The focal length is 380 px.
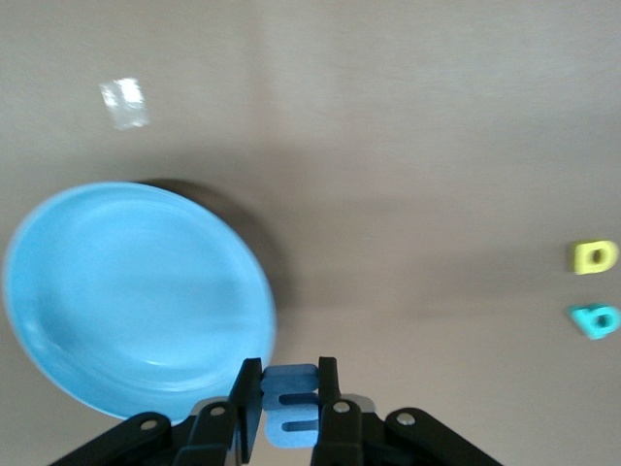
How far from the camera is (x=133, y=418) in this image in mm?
111

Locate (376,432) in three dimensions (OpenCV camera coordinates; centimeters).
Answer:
(1.9, 5.8, 11.1)

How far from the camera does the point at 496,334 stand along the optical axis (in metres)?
0.29

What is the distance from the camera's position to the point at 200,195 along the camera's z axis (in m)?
0.27

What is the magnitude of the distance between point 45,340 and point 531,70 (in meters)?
0.40

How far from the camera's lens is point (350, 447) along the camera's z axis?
0.300 feet

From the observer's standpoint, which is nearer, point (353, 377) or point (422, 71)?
point (422, 71)

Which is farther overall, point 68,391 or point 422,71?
point 68,391

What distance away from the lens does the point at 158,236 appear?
0.909 ft

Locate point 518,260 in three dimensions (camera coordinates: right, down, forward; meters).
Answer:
(0.150, 0.017, 0.274)

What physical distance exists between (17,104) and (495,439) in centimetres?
45.4

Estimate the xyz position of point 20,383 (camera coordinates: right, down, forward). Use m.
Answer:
(-0.258, 0.129, 0.329)

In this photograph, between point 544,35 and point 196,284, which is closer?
point 544,35

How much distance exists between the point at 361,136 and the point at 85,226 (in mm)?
210

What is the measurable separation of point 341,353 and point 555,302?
0.17 metres

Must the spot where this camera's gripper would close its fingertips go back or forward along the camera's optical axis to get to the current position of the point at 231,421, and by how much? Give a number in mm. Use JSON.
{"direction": "back", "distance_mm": 53}

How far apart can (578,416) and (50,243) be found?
44.2 cm

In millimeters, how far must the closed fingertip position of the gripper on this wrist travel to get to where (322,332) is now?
137

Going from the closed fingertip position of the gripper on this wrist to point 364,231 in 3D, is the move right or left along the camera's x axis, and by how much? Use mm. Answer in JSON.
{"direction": "right", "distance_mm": 47}

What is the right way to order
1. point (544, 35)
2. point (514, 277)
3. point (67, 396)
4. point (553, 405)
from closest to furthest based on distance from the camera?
1. point (544, 35)
2. point (514, 277)
3. point (553, 405)
4. point (67, 396)

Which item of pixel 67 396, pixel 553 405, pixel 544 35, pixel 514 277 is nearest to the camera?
pixel 544 35

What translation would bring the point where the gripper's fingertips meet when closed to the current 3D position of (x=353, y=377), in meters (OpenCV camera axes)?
(0.044, 0.054, 0.146)

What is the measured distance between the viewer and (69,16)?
239 millimetres

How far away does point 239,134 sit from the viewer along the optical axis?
0.26 m

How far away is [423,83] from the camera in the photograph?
241 mm

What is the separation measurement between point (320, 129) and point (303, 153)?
20mm

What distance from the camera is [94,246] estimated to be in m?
0.28
